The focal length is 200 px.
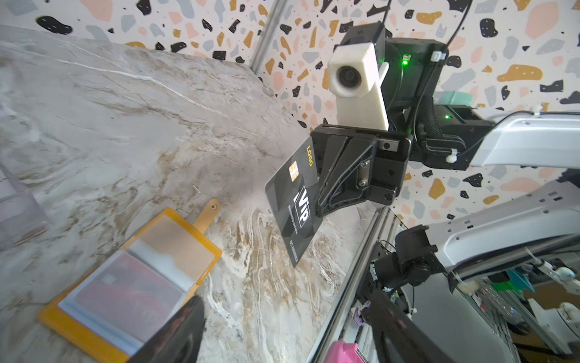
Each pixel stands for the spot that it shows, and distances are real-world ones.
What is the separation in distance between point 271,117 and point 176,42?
1.054ft

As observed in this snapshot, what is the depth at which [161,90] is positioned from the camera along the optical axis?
0.455 meters

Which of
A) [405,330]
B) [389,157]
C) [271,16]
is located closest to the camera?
[405,330]

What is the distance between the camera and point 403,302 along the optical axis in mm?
482

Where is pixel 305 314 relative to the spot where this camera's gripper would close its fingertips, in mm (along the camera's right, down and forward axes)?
(32, 139, 245)

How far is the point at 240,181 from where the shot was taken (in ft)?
1.400

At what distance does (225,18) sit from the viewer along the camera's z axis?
62.5 centimetres

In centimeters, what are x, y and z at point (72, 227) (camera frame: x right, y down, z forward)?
(-25.4, 4.0, 24.2)

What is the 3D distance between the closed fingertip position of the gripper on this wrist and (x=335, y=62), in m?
0.165

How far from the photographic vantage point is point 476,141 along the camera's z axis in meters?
0.239

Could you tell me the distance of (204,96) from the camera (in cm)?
52.6

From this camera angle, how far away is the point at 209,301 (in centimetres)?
27.6

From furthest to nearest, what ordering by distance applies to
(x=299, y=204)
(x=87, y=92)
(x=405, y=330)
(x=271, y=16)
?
1. (x=271, y=16)
2. (x=87, y=92)
3. (x=299, y=204)
4. (x=405, y=330)

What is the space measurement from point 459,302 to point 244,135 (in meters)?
0.797

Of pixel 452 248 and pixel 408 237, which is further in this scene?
pixel 408 237

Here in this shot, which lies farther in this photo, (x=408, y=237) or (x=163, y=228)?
(x=408, y=237)

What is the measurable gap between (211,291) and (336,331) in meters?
0.227

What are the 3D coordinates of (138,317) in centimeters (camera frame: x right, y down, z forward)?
(-16.0, 12.7, 22.0)

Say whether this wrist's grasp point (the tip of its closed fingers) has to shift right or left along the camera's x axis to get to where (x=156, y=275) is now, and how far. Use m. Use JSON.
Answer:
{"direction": "left", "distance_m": 0.158}

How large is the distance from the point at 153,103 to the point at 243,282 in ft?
1.244

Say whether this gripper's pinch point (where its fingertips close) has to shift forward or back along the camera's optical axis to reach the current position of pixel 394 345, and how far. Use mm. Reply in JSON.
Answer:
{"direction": "back", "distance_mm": 20}

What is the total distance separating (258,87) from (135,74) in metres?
0.376

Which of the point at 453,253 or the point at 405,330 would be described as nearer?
the point at 405,330

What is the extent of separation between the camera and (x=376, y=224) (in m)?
0.627

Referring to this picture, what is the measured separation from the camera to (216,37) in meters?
0.647

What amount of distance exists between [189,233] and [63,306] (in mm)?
135

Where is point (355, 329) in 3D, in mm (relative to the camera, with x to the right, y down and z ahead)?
(127, 238, 377)
